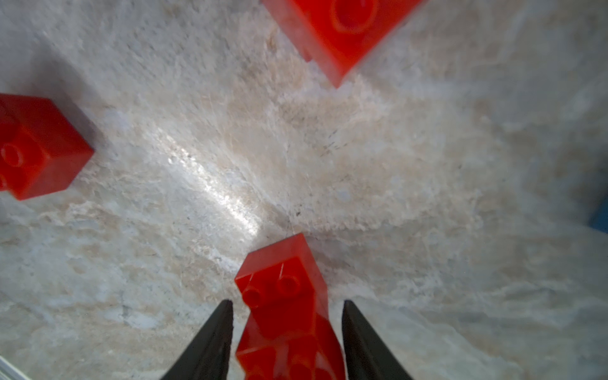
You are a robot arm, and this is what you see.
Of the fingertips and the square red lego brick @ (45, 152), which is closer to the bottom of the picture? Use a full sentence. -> The fingertips are closer to the bottom edge than the square red lego brick @ (45, 152).
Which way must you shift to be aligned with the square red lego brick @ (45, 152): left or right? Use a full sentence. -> Horizontally, the square red lego brick @ (45, 152) is offset from the gripper to the left.
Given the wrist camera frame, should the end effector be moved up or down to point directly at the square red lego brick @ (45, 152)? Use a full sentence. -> In image space, the end effector points at the square red lego brick @ (45, 152) after moving up.
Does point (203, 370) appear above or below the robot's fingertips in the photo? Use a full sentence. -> Point (203, 370) appears below the robot's fingertips in the photo.
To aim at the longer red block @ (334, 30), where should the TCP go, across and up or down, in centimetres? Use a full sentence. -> To point right at the longer red block @ (334, 30), I need to shift 0.9 centimetres right and 9.6 centimetres up.
